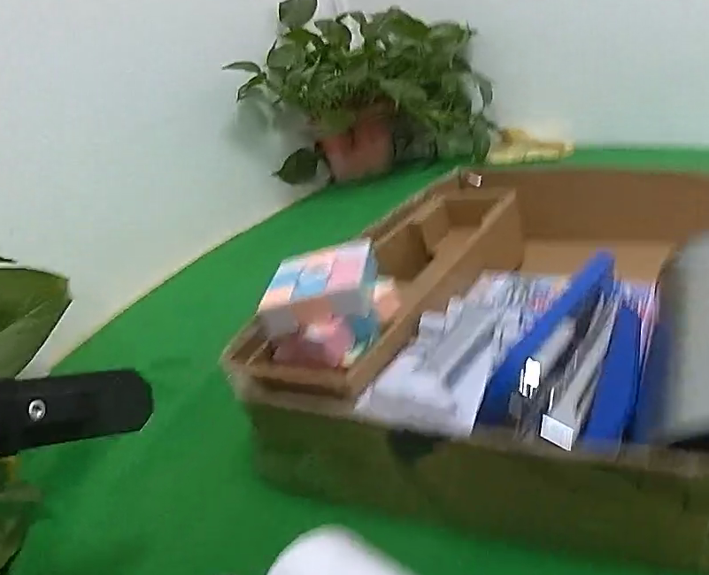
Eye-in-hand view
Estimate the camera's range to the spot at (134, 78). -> 0.798 meters.
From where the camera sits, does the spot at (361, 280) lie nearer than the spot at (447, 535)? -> No.
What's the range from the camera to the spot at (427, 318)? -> 0.307 meters.
